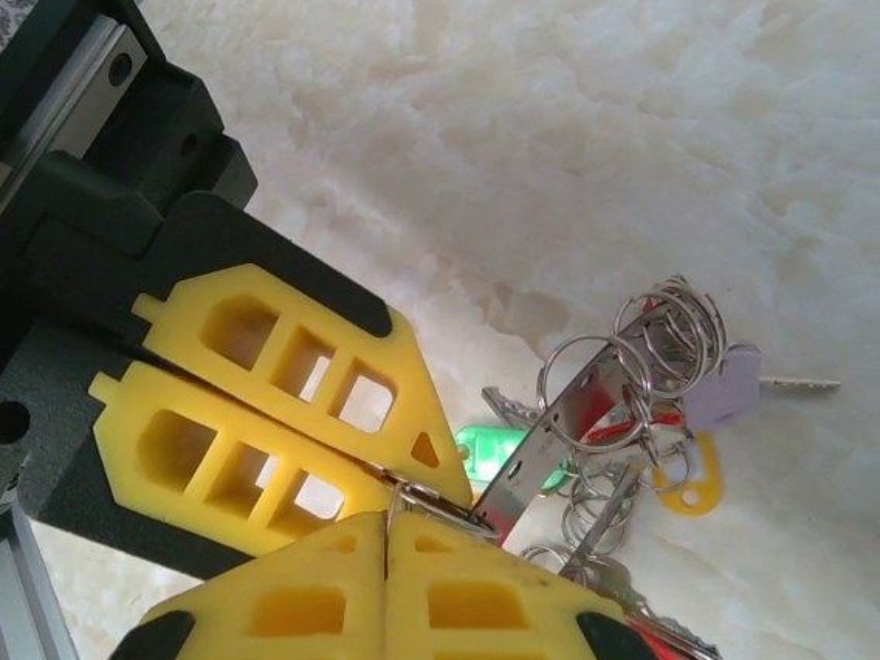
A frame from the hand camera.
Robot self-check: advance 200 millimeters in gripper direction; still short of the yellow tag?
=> no
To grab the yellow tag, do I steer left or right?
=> right
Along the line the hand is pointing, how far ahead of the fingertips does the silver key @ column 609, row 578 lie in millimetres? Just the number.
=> 86
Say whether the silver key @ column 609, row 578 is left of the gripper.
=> no
